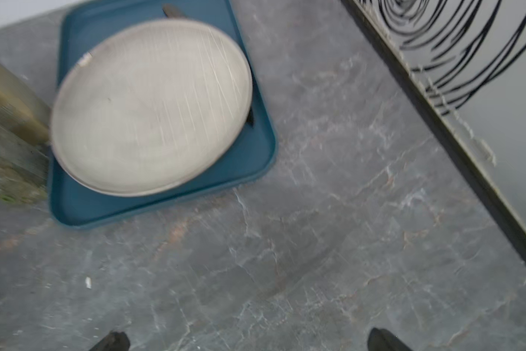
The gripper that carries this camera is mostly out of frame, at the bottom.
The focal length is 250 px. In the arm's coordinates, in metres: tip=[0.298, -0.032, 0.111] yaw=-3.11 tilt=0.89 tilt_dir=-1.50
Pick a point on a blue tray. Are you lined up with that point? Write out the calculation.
Blue tray: at (81, 208)
Where the gripper would land, going straight down: (258, 334)
Error right in the picture ≈ -0.166 m
Error up in the picture ≈ 0.098 m
Picture right, in the arm's axes = (cos(yaw), sin(yaw)) = (cos(-3.11), sin(-3.11)) = (-1.000, -0.032)
Picture up, in the arm's axes = (-sin(yaw), cos(yaw)) = (0.032, -1.000)
Move = error right × picture right + error up × picture up = -0.166 × (-1.000, -0.032) + 0.098 × (0.032, -1.000) = (0.169, -0.093) m
New position = tip + move = (0.298, -0.032) + (0.169, -0.093) = (0.467, -0.125) m
Length of the move = √(0.169² + (-0.093)²) = 0.193 m
Lined up (within 0.02 m)? 0.193 ≥ 0.02, so no
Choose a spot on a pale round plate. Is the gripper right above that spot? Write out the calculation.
Pale round plate: at (153, 100)
Where the gripper would land, going straight down: (258, 334)
Error right in the picture ≈ -0.109 m
Error up in the picture ≈ 0.209 m
Picture right, in the arm's axes = (cos(yaw), sin(yaw)) = (cos(-3.11), sin(-3.11)) = (-1.000, -0.032)
Picture up, in the arm's axes = (-sin(yaw), cos(yaw)) = (0.032, -1.000)
Move = error right × picture right + error up × picture up = -0.109 × (-1.000, -0.032) + 0.209 × (0.032, -1.000) = (0.116, -0.206) m
New position = tip + move = (0.298, -0.032) + (0.116, -0.206) = (0.414, -0.238) m
Length of the move = √(0.116² + (-0.206)²) = 0.236 m
Lined up (within 0.02 m)? 0.236 ≥ 0.02, so no
